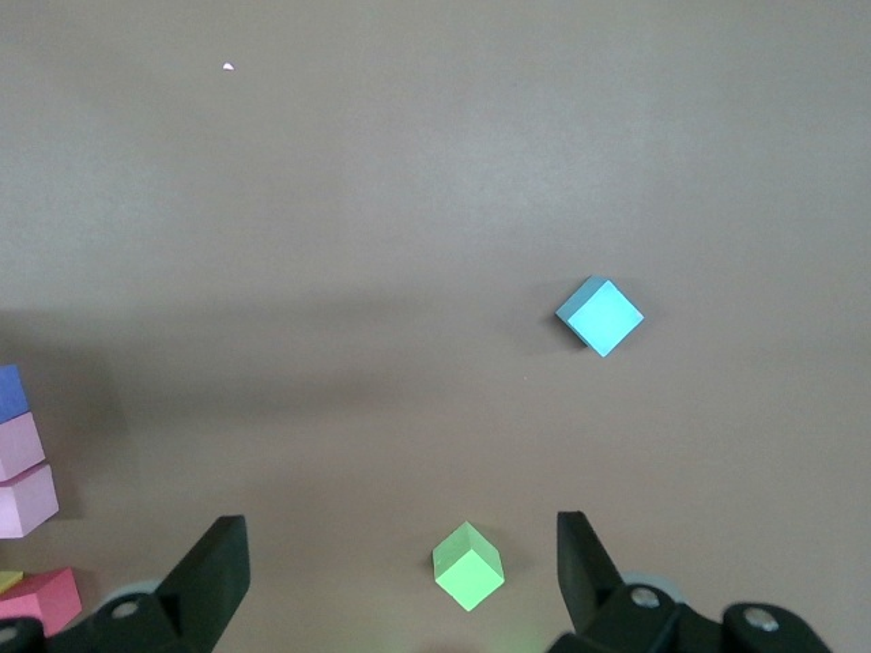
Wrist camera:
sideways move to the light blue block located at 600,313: right by 186 mm
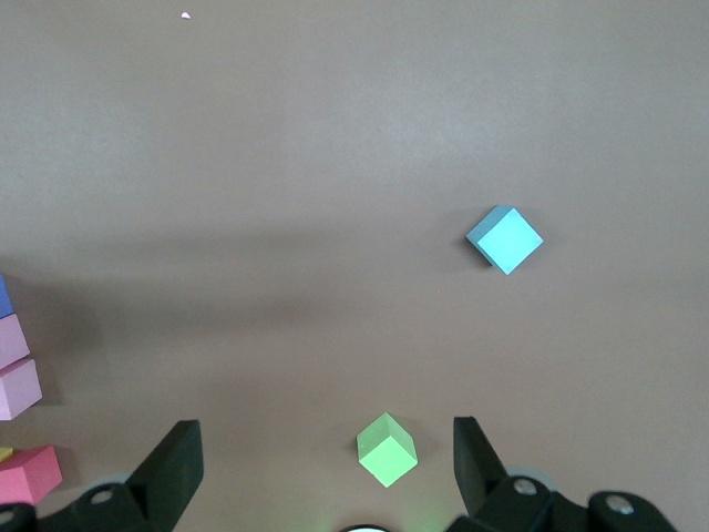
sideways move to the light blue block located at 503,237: right by 193 mm
